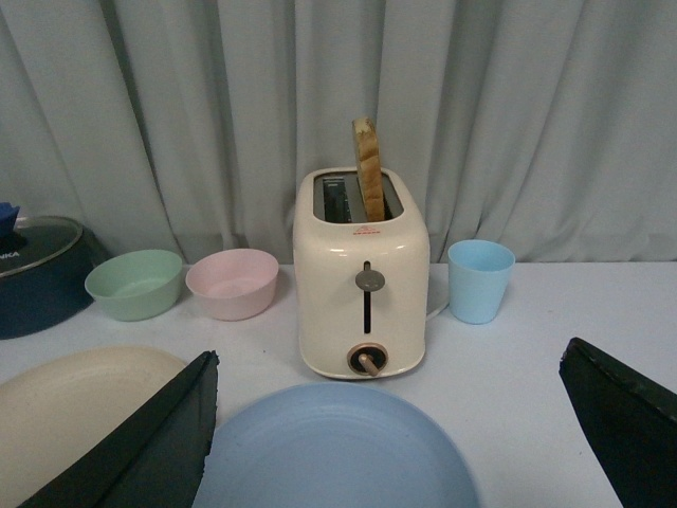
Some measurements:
**Question:** Decide: the toaster or the light blue cup, larger in actual size.
**Answer:** toaster

**Question:** Can you estimate how wide the toaster actually is in centimetres? Leave out the unit.
**Answer:** 12.0

**Question:** Quick check: the light blue cup wider than 4.9cm? Answer yes or no.
**Answer:** Yes.

**Question:** Ranking the blue plate near <325, 445> and the light blue cup by distance from the camera, which comes out farther?
**Answer:** light blue cup

